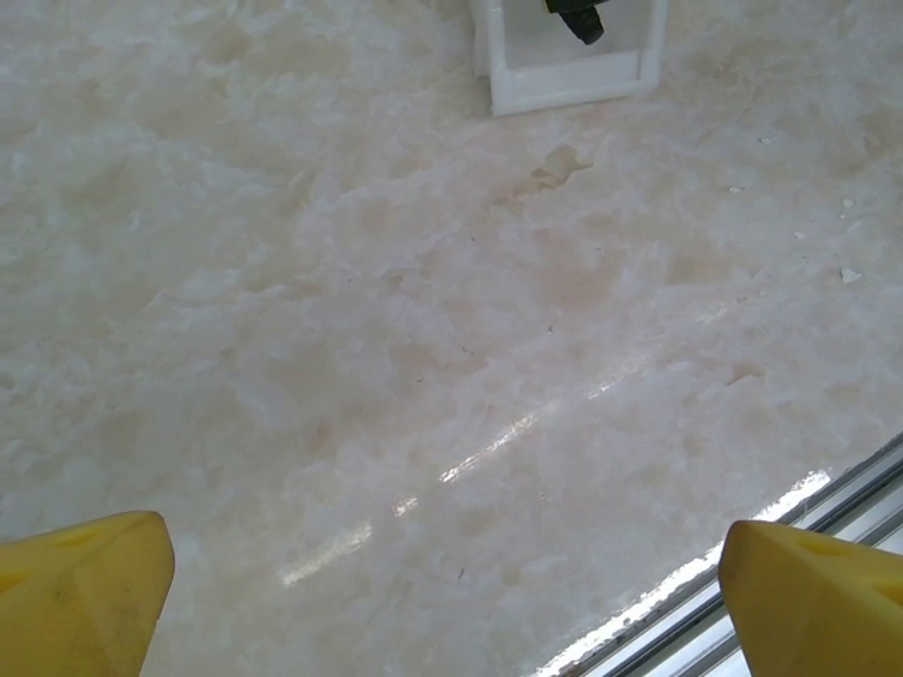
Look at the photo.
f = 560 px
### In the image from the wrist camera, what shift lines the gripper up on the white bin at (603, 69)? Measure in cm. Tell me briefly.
Just 10.8 centimetres to the right and 7.5 centimetres up.

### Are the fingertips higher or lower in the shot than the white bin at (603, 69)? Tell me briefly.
In the shot, the fingertips appear lower than the white bin at (603, 69).

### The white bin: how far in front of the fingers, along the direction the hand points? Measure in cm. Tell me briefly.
Around 35.9 centimetres forward.

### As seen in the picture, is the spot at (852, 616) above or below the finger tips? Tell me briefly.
In the picture, the spot at (852, 616) is below the finger tips.

